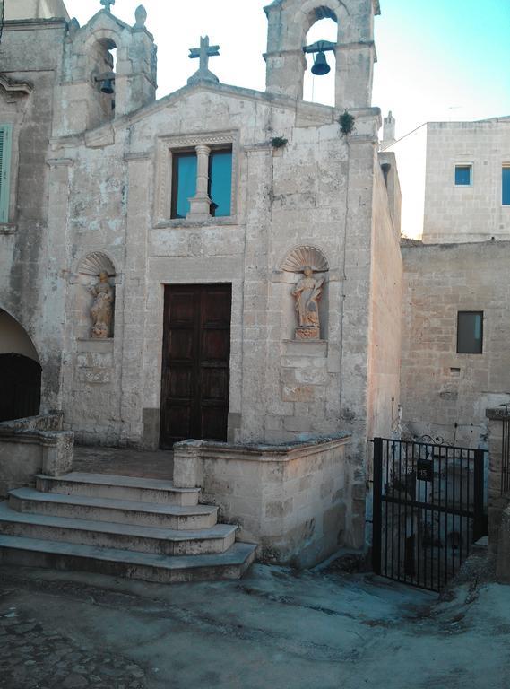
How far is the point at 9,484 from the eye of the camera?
768 centimetres

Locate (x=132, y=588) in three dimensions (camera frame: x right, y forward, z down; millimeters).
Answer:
(-1182, 5613, 2352)

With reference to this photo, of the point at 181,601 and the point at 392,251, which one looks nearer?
the point at 181,601

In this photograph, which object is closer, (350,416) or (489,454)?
(489,454)

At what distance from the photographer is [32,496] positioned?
7113 millimetres

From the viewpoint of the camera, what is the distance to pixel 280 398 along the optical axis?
29.9 feet

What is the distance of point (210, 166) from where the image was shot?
1002 centimetres

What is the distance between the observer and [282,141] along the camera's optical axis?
931 cm

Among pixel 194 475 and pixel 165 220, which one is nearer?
pixel 194 475

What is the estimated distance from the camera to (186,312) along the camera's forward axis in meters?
9.95

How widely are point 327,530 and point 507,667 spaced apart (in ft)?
14.6

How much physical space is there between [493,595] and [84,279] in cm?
813

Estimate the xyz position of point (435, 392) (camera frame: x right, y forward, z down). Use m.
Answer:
(4.64, 15.01, 1.23)

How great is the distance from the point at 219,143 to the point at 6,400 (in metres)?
7.00

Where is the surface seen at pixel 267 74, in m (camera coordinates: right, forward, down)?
(0.21, 9.72, -4.49)

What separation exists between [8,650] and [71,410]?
6.18 metres

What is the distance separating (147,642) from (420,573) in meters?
6.36

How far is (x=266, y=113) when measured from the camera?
948 centimetres

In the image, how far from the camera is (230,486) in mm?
6738

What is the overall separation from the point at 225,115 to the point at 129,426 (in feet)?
17.8

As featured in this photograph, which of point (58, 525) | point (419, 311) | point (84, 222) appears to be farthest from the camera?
point (419, 311)

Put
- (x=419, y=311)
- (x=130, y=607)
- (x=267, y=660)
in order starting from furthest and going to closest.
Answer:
(x=419, y=311)
(x=130, y=607)
(x=267, y=660)

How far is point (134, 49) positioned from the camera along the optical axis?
1040cm
